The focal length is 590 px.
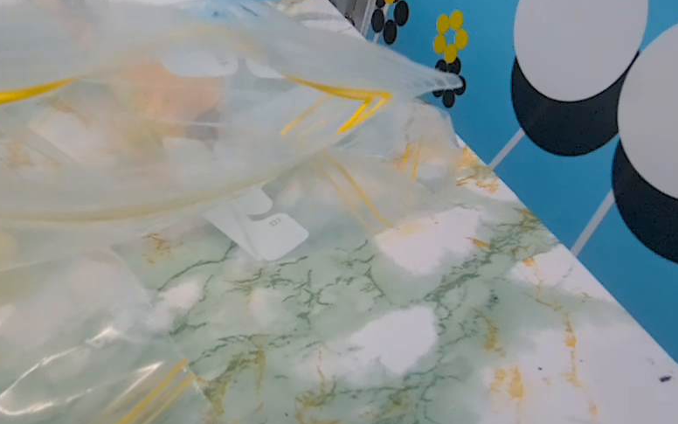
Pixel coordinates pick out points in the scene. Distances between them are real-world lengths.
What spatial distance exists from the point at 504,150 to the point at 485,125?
0.070ft

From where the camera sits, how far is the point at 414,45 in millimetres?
463

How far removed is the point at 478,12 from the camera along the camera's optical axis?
0.418 metres

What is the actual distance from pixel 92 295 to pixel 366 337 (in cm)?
10.9

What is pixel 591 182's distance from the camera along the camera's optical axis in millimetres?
366

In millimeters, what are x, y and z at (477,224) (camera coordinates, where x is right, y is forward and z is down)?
(61, 310, 6)

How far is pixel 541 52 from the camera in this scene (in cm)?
38.4

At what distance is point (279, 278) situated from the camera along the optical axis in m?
0.251

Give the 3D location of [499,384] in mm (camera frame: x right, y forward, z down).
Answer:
(56, 245, 61)

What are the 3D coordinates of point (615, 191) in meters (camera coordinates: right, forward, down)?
(0.134, 0.356, -0.009)

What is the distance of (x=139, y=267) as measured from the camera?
0.231 meters

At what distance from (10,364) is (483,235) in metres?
0.218

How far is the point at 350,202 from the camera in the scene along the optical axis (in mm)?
294

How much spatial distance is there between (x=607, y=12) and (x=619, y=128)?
0.182 feet

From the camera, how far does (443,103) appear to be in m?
0.447

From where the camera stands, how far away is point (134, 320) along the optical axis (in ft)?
0.695

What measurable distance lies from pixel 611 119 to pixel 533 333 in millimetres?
137
